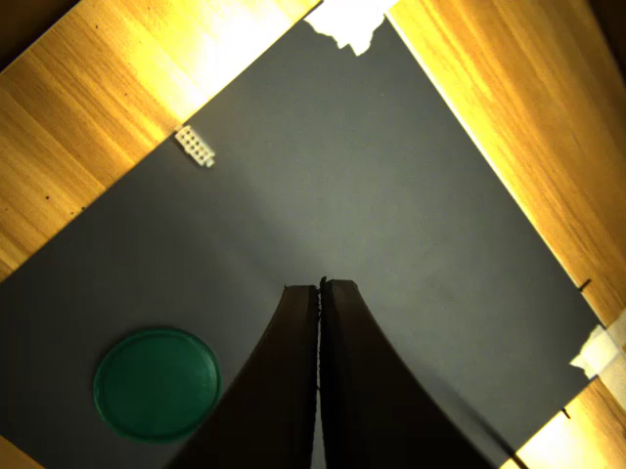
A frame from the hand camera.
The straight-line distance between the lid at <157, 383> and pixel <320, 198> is 16 centimeters.
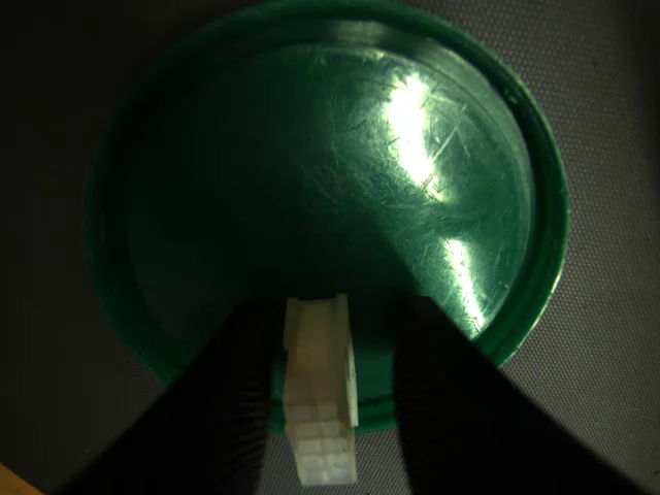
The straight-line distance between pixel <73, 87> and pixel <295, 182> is 5 centimeters.
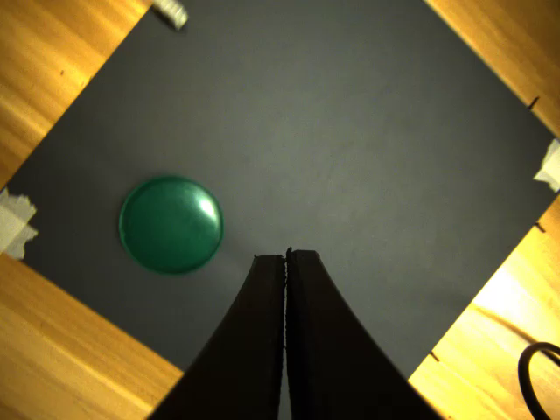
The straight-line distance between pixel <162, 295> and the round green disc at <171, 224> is 5 centimeters.
